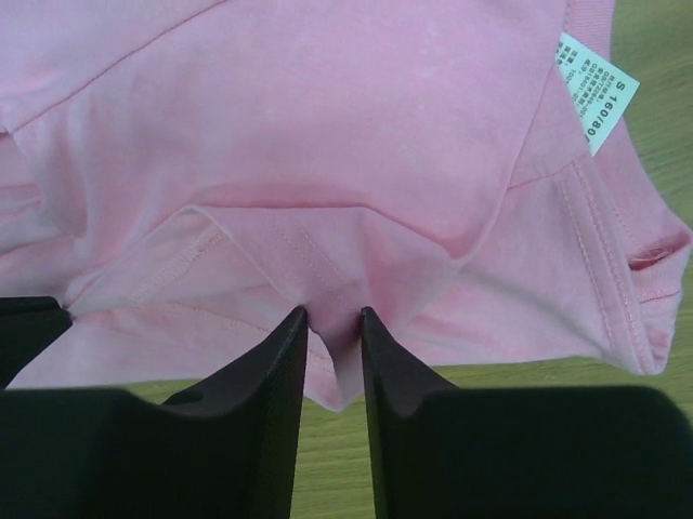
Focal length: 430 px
1. Depth estimate for the pink hem near x=340, y=333, please.
approx. 15.3 cm
2. Estimate the true distance between the size label near x=599, y=91 and the spot at pixel x=602, y=181.
approx. 3.1 cm
3. distance from camera to the size label near x=599, y=91?
approx. 14.6 cm
4. How far would I have to move to get from the pink hem near x=340, y=333 to the spot at pixel x=656, y=88 in a straight line?
approx. 14.0 cm
5. camera to the spot at pixel x=602, y=181 distance pls
approx. 14.6 cm
6. Tell me the distance from the viewpoint to the spot at pixel x=656, y=88.
approx. 14.6 cm
